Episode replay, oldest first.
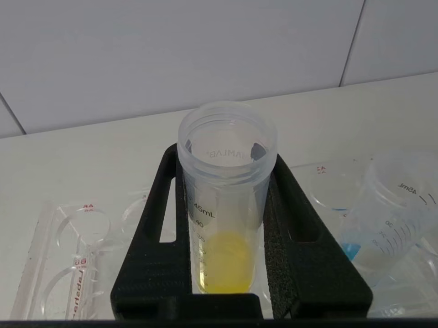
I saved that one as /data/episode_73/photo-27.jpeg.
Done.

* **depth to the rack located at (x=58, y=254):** 23.4 cm.
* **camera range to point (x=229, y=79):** 34.6 cm.
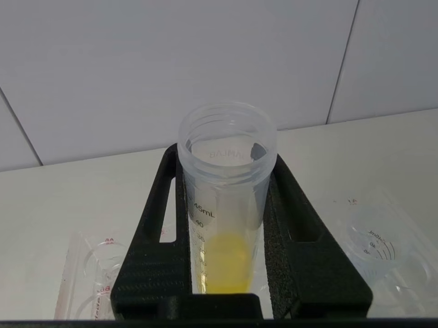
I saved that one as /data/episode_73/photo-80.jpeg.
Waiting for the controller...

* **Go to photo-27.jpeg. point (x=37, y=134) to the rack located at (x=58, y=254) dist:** 17.4 cm.
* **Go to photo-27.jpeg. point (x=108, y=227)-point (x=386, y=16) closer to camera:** Point (x=108, y=227).
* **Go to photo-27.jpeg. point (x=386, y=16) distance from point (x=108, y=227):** 36.3 cm.
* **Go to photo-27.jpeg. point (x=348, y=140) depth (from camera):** 31.8 cm.
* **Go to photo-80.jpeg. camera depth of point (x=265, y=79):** 36.3 cm.
